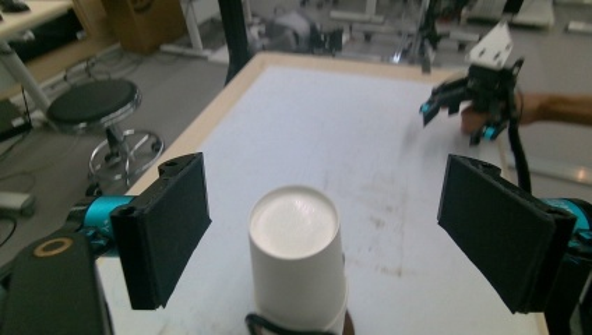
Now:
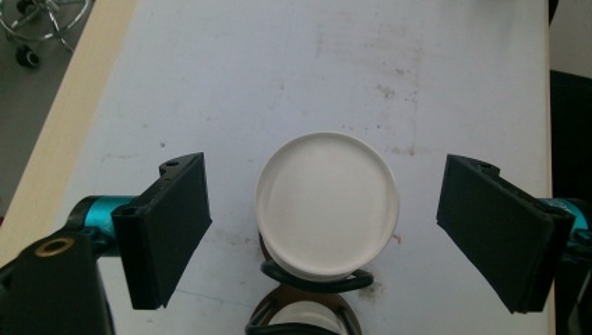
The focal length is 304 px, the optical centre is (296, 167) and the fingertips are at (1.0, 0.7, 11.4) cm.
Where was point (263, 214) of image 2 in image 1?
[251, 234]
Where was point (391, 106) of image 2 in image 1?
[381, 234]
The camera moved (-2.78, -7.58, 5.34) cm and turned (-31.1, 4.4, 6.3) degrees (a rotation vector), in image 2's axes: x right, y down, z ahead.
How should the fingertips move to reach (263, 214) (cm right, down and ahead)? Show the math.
Same point in image 1: (251, 234)
Lens distortion: small
Without the rotation = (251, 234) rotated by (31.1, -4.4, -6.3) degrees = (223, 71)
Disparity in y = 71 - 214 = -143 px
Pixels from centre = 71 - 167 = -96 px
Depth = (focal length * move down - pixels from centre * move ahead) / disparity = (304 * (-7.58) - (-96) * 5.34) / (-143) = (-2304.32 - (-512.64)) / (-143) = -1791.68 / (-143) = 12.5 cm
Right of the camera = (x - centre x) * depth / focal length = (263 - 296) * 12.5 / 304 = -1.4 cm
Down from the camera = (y - centre y) * depth / focal length = (214 - 167) * 12.5 / 304 = 1.9 cm
From the fingertips = (right, down, depth) - fingertips = (-1.4, 1.9, 12.5) - (1.0, 0.7, 11.4) = (-2.4, 1.2, 1.1) cm
If I closed now, would that point be between the fingertips? maybe
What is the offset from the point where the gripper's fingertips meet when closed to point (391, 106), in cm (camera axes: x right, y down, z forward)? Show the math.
Same point in image 1: (381, 234)
Lens distortion: small
Without the rotation = (381, 234) rotated by (31.1, -4.4, -6.3) degrees = (356, 56)
Disparity in y = 56 - 106 = -50 px
Pixels from centre = 56 - 167 = -111 px
Depth = (focal length * move down - pixels from centre * move ahead) / disparity = (304 * (-7.58) - (-111) * 5.34) / (-50) = (-2304.32 - (-592.74)) / (-50) = -1711.58 / (-50) = 34.2 cm
Right of the camera = (x - centre x) * depth / focal length = (391 - 296) * 34.2 / 304 = 10.7 cm
Down from the camera = (y - centre y) * depth / focal length = (106 - 167) * 34.2 / 304 = -6.9 cm
From the fingertips = (right, down, depth) - fingertips = (10.7, -6.9, 34.2) - (1.0, 0.7, 11.4) = (9.7, -7.6, 22.8) cm
If I closed now, would that point be between the fingertips? no
